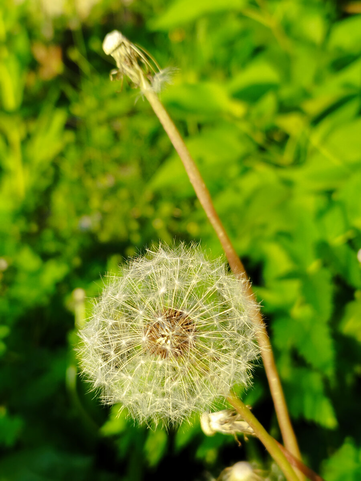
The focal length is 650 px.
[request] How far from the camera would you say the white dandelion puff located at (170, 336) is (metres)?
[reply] I'd say 0.165 metres.
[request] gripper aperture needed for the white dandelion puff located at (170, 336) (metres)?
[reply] I'd say 0.046 metres.
